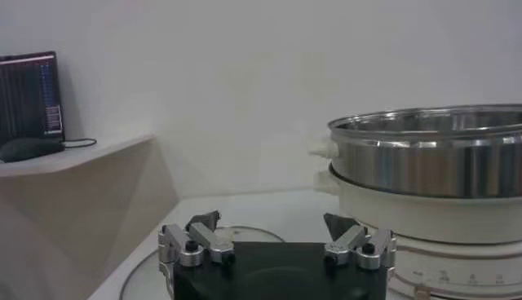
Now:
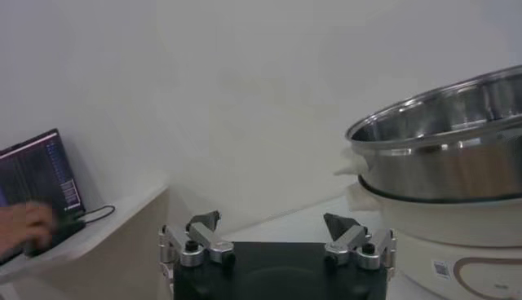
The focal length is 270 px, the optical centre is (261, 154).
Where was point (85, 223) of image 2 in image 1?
[64, 147]
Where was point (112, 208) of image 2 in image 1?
[94, 141]
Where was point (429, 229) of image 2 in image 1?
[376, 216]
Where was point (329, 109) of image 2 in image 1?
[322, 105]
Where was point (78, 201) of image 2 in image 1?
[60, 128]
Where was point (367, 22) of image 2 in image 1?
[378, 34]
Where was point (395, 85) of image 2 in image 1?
[388, 99]
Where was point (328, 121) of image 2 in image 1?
[318, 115]
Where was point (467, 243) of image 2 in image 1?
[404, 233]
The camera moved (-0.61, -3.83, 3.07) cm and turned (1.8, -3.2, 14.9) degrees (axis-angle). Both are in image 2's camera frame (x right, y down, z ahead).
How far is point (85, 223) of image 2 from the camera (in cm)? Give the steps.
Match in image 1: (64, 147)
Lens distortion: small
With the camera's turn undone = (64, 147) rotated by (-1.8, 3.2, -14.9) degrees = (91, 203)
Shift in y = 203 − 223 = -20 px
Pixels from centre = 203 − 154 = 49 px
Depth = (focal length × move down − pixels from centre × move ahead) / shift = (270 × (-3.83) − 49 × 3.07) / (-20) = (-1034.1 − 150.43) / (-20) = -1184.53 / (-20) = 59.2 cm
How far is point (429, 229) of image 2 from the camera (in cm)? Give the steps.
Match in image 1: (376, 216)
Lens distortion: small
With the camera's turn undone = (376, 216) rotated by (-1.8, 3.2, -14.9) degrees = (409, 192)
Shift in y = 192 − 229 = -37 px
Pixels from centre = 192 − 154 = 38 px
Depth = (focal length × move down − pixels from centre × move ahead) / shift = (270 × (-3.83) − 38 × 3.07) / (-37) = (-1034.1 − 116.66) / (-37) = -1150.76 / (-37) = 31.1 cm
